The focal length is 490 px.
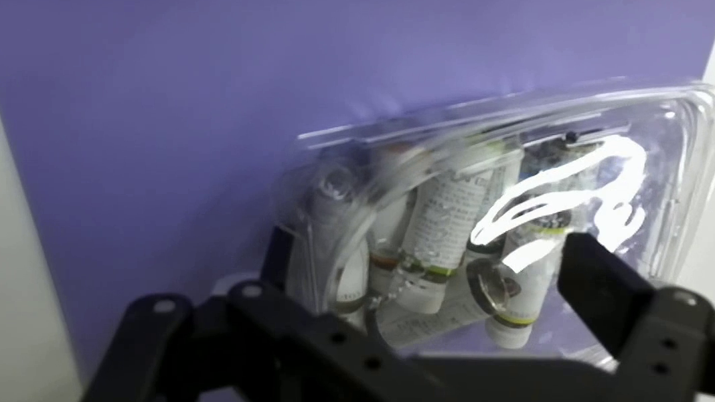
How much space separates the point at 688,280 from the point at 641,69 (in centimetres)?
20.1

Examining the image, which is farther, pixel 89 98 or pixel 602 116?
pixel 602 116

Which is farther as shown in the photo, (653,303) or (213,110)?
(213,110)

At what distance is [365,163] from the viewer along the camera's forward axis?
0.680 feet

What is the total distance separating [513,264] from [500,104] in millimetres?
75

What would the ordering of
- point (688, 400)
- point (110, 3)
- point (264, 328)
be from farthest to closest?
point (110, 3) → point (264, 328) → point (688, 400)

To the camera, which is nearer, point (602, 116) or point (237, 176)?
point (237, 176)

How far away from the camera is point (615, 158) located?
0.257 meters

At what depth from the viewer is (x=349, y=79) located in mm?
197

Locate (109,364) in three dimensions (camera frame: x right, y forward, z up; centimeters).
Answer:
(-4.5, 8.8, -3.0)

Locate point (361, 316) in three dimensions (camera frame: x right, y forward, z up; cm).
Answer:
(0.2, 23.6, -5.5)

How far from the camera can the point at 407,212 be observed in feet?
0.693

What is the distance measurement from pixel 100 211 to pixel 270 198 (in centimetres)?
6.6

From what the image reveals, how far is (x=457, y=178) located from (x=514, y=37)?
7.3 centimetres

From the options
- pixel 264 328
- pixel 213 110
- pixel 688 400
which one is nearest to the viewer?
pixel 688 400

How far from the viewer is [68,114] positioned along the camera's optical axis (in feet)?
0.538

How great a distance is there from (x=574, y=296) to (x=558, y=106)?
107 millimetres

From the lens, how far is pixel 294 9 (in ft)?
0.576

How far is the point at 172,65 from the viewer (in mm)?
169

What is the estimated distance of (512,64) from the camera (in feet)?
0.731

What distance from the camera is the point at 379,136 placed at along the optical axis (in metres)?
0.208

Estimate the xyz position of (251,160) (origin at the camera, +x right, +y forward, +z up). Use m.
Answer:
(-0.043, 0.198, 0.016)
